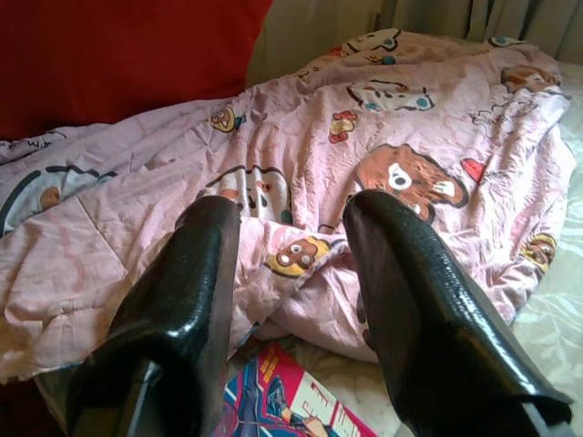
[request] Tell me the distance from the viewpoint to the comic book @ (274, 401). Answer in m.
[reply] 0.375m
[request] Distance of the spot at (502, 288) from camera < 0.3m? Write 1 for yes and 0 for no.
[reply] 0
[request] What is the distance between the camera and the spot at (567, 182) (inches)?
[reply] 25.2in
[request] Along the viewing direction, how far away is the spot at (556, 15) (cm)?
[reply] 108.2cm
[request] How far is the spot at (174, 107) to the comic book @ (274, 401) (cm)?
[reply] 60.6cm
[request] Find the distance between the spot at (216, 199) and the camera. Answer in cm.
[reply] 9.1cm
